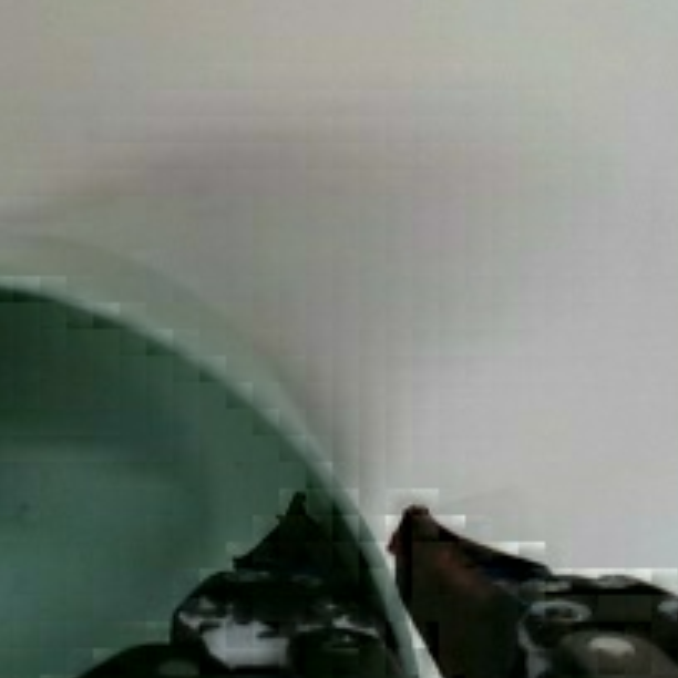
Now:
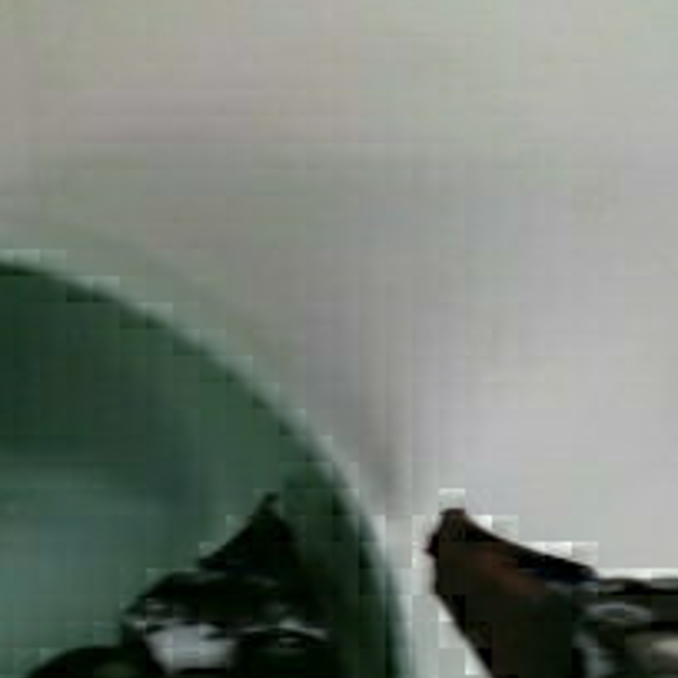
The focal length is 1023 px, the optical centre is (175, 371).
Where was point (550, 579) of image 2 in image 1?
on the gripper
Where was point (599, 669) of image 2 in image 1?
on the gripper
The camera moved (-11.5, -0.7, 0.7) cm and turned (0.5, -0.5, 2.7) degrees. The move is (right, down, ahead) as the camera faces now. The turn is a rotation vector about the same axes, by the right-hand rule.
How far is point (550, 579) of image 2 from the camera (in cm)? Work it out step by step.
Match in image 1: it moves with the camera, so can't triangulate
Depth by eye ≈ 13.7 cm
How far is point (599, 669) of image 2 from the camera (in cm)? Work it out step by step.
Match in image 1: it moves with the camera, so can't triangulate
Depth by eye ≈ 11.5 cm
